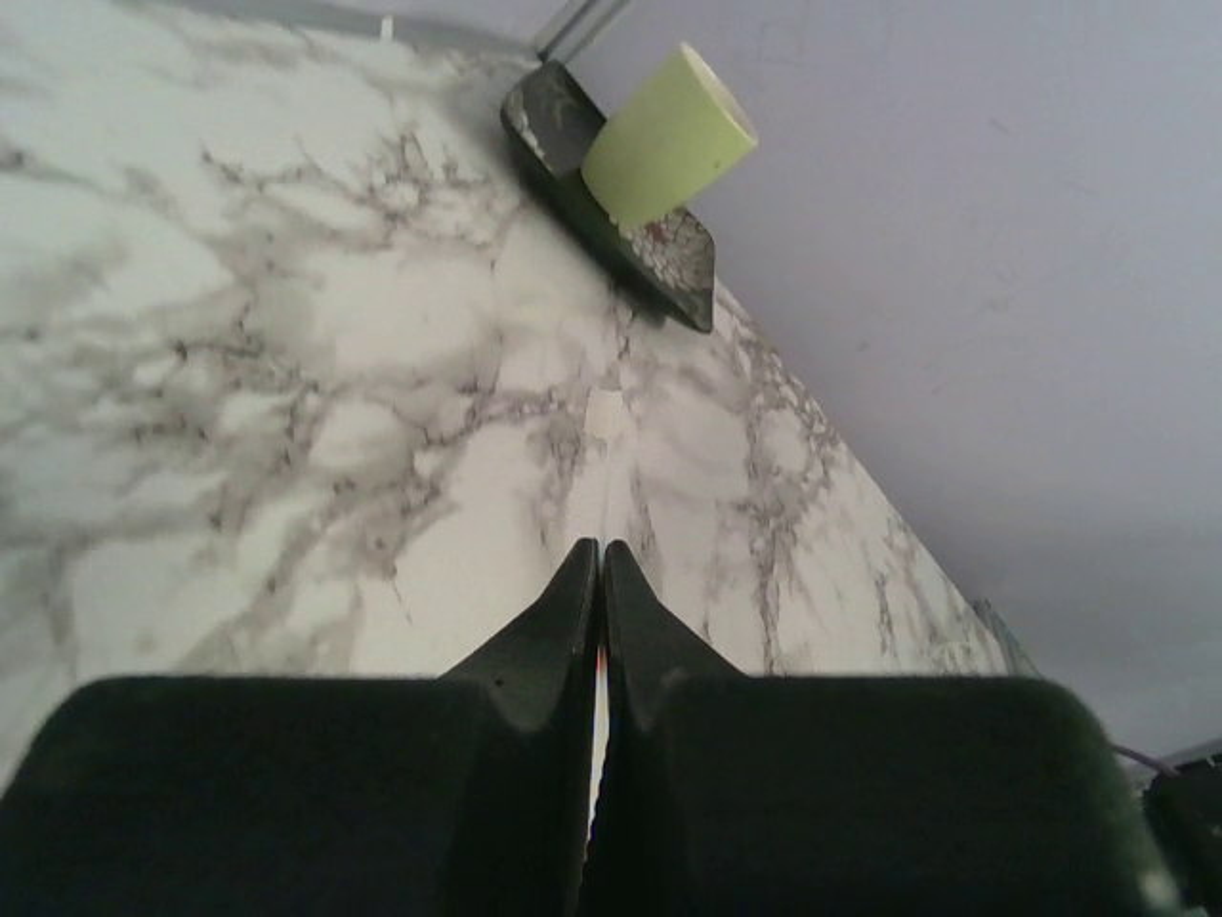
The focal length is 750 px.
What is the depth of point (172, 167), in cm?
24.7
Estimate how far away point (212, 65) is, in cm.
29.1
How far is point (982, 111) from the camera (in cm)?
64.3
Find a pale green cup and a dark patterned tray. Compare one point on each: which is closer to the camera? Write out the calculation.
Pale green cup: pixel (680, 132), depth: about 47.2 cm
Dark patterned tray: pixel (680, 258), depth: about 58.5 cm
Depths: 47.2 < 58.5
Answer: pale green cup
